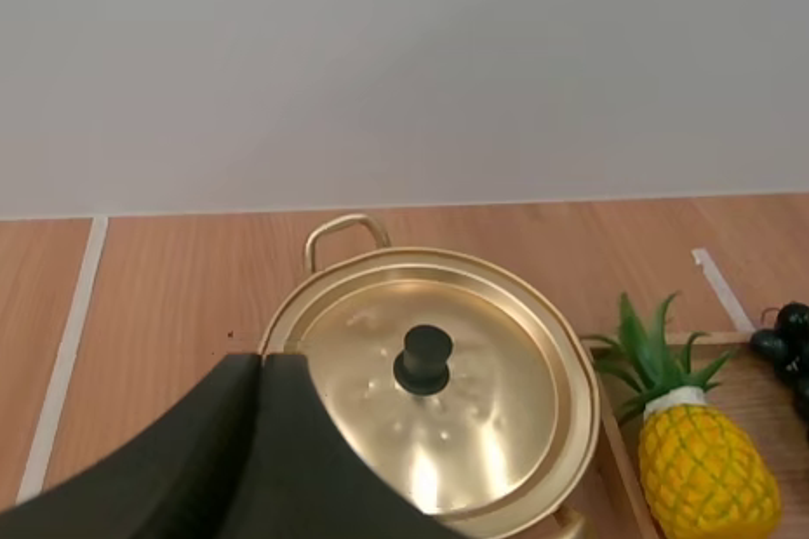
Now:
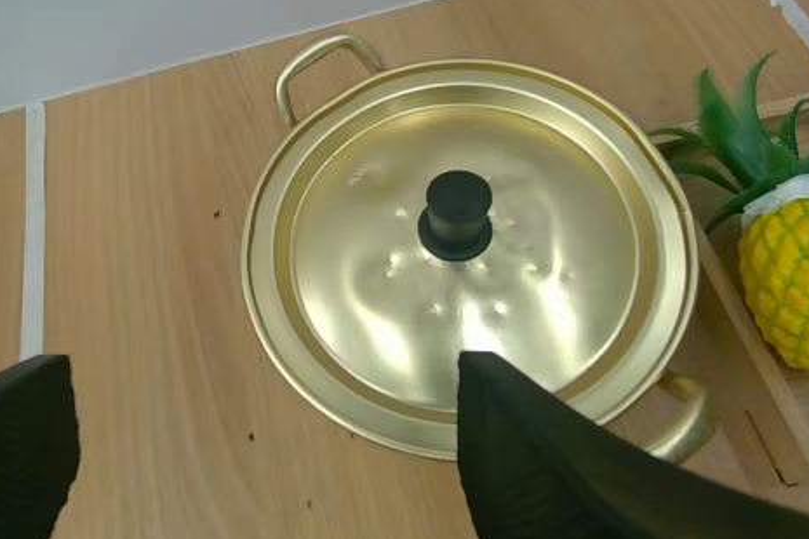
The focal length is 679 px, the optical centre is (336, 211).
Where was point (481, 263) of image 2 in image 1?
[436, 399]
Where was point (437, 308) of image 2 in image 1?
[397, 427]
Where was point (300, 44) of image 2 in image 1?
[326, 216]
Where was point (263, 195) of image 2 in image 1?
[280, 319]
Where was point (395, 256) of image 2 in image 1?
[373, 383]
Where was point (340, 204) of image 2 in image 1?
[337, 337]
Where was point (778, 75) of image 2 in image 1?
[694, 317]
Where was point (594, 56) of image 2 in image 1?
[554, 273]
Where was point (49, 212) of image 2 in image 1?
[92, 305]
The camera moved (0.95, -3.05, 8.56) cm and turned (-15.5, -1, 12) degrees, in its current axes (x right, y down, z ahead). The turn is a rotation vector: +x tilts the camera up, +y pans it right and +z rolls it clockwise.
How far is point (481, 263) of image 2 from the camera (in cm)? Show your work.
Same point in image 1: (436, 399)
Lens distortion: small
With the camera's turn undone = (436, 399) rotated by (15.5, 1, -12) degrees = (462, 187)
Parallax in y = 187 − 263 = -76 px
Pixels from centre = 187 − 211 = -24 px
Depth = (focal length × move down − pixels from centre × move ahead) / parallax = (679 × (-3.05) − (-24) × 8.56) / (-76) = (-2070.95 − (-205.44)) / (-76) = -1865.51 / (-76) = 24.5 cm
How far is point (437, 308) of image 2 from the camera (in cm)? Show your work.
Same point in image 1: (397, 427)
Lens distortion: small
With the camera's turn undone = (397, 427) rotated by (15.5, 1, -12) degrees = (429, 220)
Parallax in y = 220 − 308 = -88 px
Pixels from centre = 220 − 211 = 9 px
Depth = (focal length × move down − pixels from centre × move ahead) / parallax = (679 × (-3.05) − 9 × 8.56) / (-88) = (-2070.95 − 77.04) / (-88) = -2147.99 / (-88) = 24.4 cm
